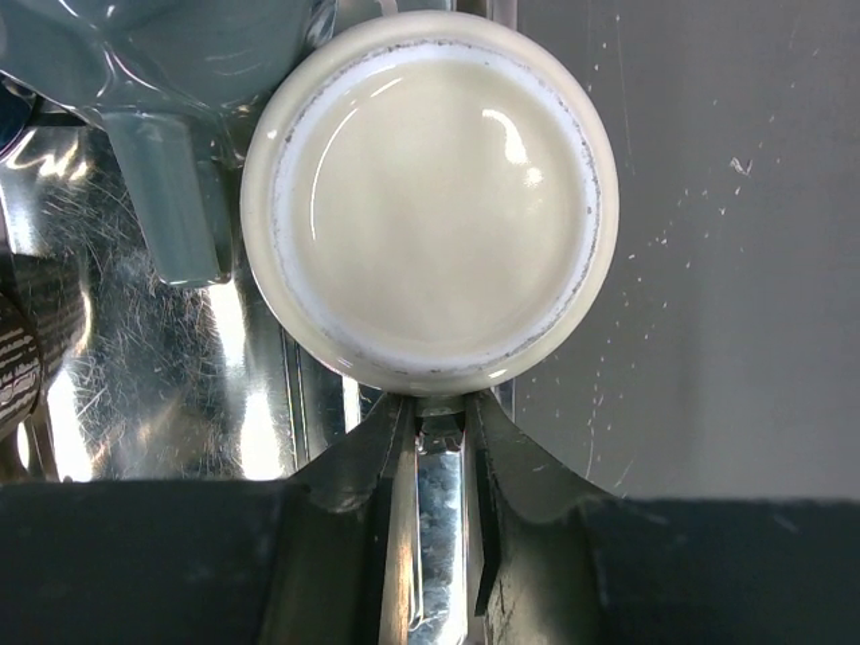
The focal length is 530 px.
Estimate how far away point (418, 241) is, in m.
0.112
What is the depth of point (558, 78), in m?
0.108
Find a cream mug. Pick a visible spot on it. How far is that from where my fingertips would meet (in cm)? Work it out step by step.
Where the fingertips would meet: pixel (440, 391), depth ≈ 14.9 cm
Cream mug: pixel (432, 182), depth ≈ 11.0 cm
Forward = object depth − fingertip depth = 11.0 − 14.9 = -3.9 cm
Right of the fingertips ≈ -0.2 cm
Down from the fingertips ≈ -4.9 cm
Distance = √(forward² + right² + down²) = √((-3.9)² + (-0.2)² + (-4.9)²) = 6.3 cm
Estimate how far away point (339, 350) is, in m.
0.114
